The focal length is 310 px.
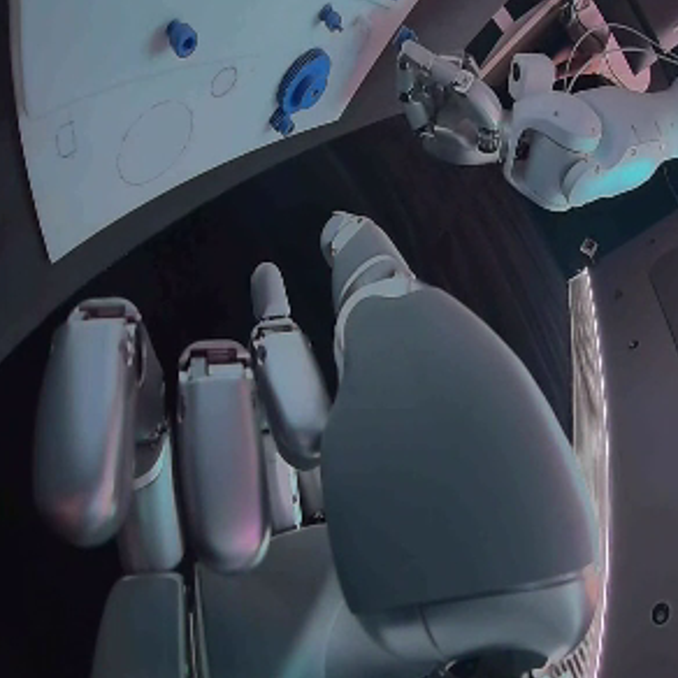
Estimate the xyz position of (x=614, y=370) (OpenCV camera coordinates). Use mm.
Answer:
(1724, 159, 1500)

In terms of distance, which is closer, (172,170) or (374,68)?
(172,170)

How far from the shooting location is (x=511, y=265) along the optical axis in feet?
5.376

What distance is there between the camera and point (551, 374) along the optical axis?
1.610 m

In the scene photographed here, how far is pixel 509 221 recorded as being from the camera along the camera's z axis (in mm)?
1833

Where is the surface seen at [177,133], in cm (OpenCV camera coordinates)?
(-12.1, -12.1, 19.7)

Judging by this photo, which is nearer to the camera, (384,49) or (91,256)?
(91,256)

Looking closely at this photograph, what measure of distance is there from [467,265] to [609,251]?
6.966ft

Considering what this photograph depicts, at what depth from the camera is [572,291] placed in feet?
7.692

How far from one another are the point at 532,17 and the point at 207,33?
1654 mm

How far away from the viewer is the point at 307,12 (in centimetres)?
19.5

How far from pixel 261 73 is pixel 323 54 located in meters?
0.068

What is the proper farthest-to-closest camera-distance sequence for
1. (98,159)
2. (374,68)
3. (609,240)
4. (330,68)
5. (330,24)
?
1. (609,240)
2. (374,68)
3. (330,68)
4. (330,24)
5. (98,159)

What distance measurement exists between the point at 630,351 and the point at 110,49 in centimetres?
238.3

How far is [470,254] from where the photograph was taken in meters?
1.343

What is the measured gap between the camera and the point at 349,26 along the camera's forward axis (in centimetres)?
24.7

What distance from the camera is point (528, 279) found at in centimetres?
176.2

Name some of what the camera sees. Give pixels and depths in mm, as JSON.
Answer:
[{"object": "gear", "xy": [300, 77], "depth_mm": 248}]
